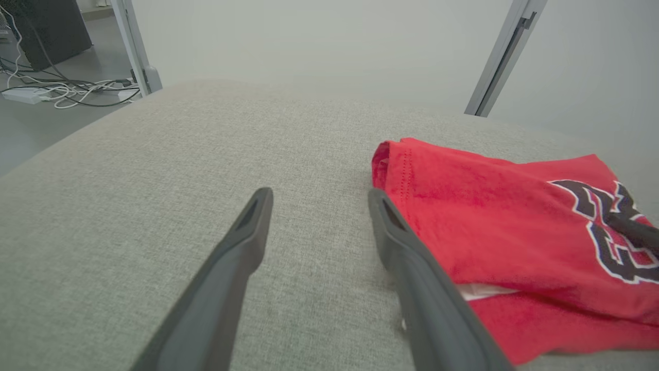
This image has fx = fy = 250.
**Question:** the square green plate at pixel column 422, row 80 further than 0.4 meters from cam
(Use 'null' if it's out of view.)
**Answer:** null

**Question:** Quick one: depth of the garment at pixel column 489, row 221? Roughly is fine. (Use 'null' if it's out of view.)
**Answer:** Roughly 0.19 meters from the viewpoint.

